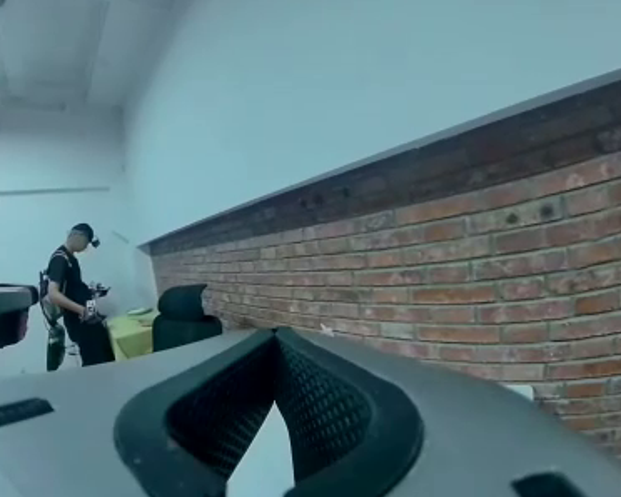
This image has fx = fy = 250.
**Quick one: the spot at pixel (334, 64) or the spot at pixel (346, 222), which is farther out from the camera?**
The spot at pixel (346, 222), I'd say.

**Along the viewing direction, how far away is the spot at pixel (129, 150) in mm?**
Maybe 2086 mm.

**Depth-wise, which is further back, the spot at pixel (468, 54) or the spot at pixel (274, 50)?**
The spot at pixel (274, 50), by depth.

